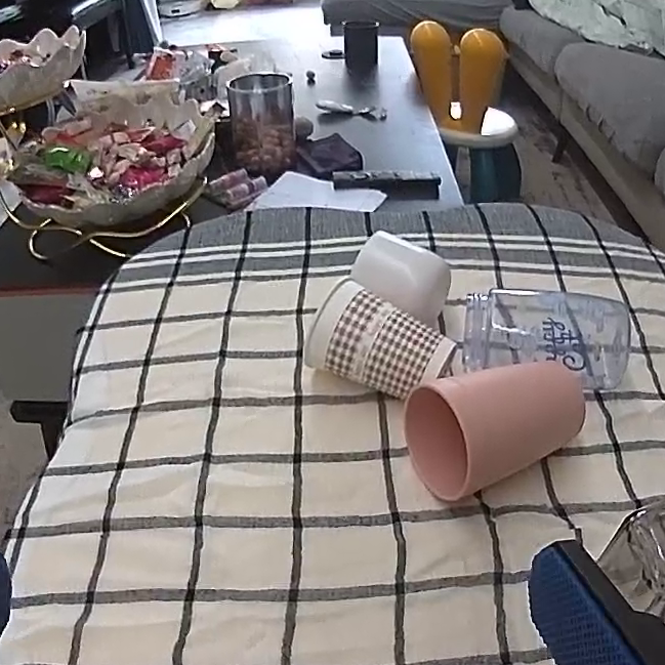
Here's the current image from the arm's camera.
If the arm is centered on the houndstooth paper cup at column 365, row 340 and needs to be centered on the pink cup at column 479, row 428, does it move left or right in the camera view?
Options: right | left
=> right
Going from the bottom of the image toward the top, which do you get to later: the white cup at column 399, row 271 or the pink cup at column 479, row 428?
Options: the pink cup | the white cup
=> the white cup
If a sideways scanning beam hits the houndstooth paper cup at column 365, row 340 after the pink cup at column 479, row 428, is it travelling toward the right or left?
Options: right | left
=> left
